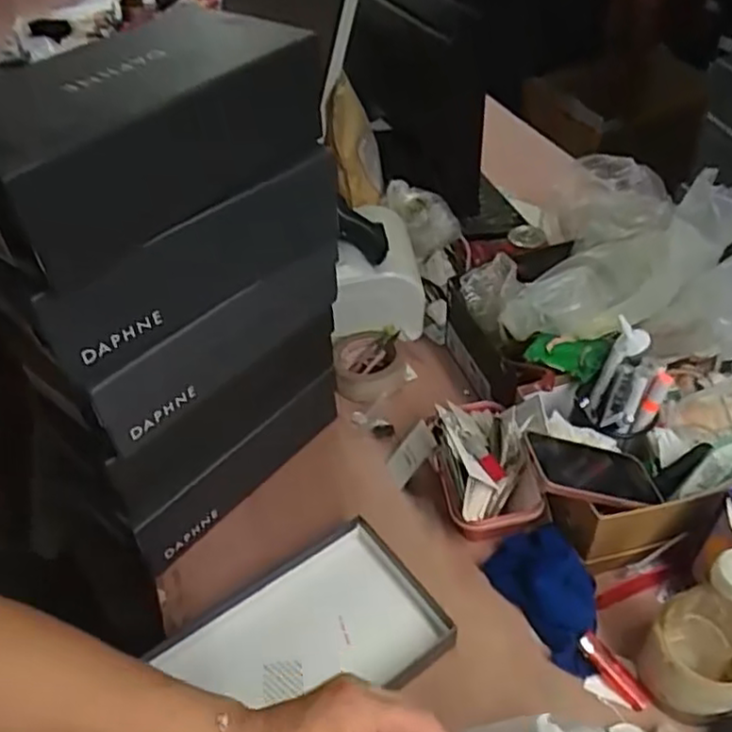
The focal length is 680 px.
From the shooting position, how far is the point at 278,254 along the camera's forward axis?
659 mm

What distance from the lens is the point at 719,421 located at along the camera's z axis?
0.802 meters

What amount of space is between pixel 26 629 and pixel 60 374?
241 mm

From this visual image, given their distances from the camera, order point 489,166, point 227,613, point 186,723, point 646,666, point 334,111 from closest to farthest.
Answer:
point 186,723 < point 646,666 < point 227,613 < point 334,111 < point 489,166

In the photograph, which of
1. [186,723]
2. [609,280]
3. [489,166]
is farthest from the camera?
[489,166]

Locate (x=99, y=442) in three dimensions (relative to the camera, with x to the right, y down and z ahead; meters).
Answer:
(-0.245, 0.071, 0.628)

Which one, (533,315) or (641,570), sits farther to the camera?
(533,315)

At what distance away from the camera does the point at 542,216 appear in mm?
1135

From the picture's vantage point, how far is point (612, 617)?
0.706 meters

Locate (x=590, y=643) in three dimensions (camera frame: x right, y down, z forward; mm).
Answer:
(210, 259, 636)

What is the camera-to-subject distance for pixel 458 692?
674 mm

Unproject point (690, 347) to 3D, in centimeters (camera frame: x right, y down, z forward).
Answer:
(36.9, -2.1, 77.5)

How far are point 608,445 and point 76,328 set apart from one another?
1.770 feet

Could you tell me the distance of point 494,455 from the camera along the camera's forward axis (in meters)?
0.732

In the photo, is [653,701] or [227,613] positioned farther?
[227,613]

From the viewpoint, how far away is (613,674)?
632mm

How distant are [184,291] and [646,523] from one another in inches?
19.19

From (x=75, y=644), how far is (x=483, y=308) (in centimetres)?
59.9

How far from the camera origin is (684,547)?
2.228ft

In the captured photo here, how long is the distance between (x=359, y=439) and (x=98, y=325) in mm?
412

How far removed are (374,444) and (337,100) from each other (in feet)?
1.536

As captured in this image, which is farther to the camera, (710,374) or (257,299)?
(710,374)

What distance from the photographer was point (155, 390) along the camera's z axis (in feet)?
1.972
